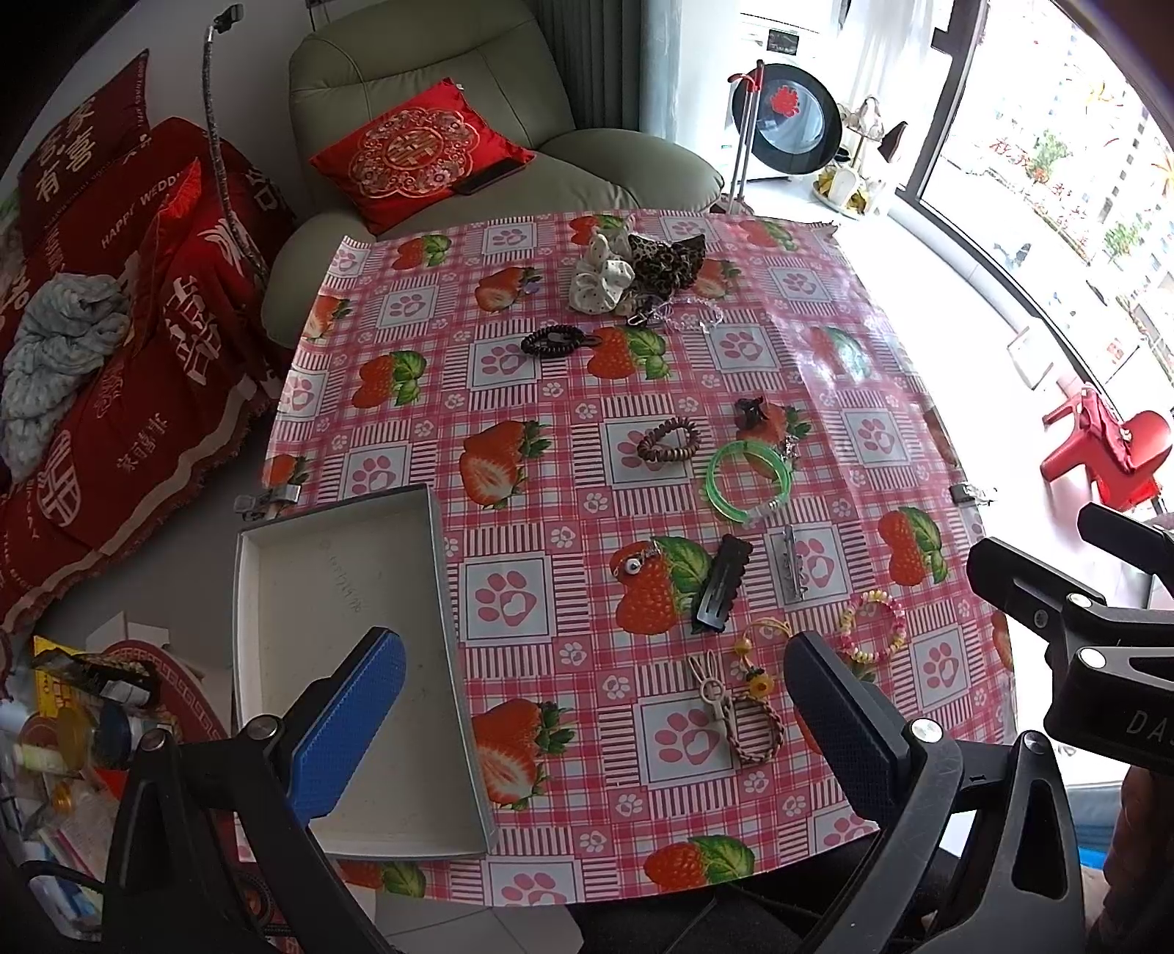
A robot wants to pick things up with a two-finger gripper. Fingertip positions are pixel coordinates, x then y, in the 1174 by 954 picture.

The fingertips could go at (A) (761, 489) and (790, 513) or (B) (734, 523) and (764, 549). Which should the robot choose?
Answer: A

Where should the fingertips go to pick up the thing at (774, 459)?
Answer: [[761, 489], [789, 515]]

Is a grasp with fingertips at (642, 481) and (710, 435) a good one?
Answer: No

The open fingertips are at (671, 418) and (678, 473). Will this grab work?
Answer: Yes

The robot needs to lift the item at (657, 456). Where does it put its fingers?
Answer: [[631, 467], [700, 424]]

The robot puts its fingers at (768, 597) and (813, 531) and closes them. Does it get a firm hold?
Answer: No

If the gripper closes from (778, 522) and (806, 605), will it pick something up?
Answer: Yes

